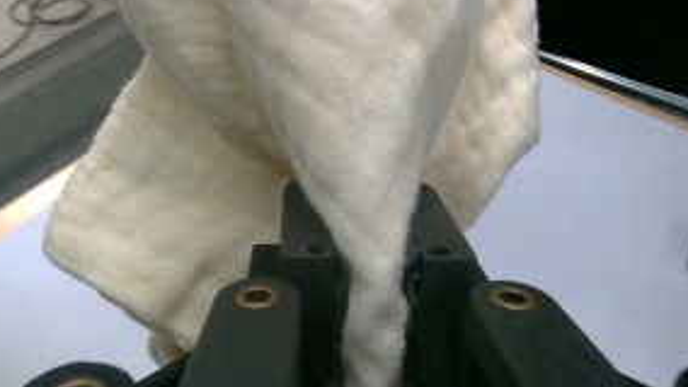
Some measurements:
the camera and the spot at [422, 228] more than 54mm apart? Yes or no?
Yes
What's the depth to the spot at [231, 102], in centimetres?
11.0cm
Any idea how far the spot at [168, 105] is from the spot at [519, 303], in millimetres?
95mm
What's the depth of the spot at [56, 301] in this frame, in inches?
12.3in
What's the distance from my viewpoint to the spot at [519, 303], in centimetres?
7.7cm
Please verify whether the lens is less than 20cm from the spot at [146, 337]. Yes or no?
No
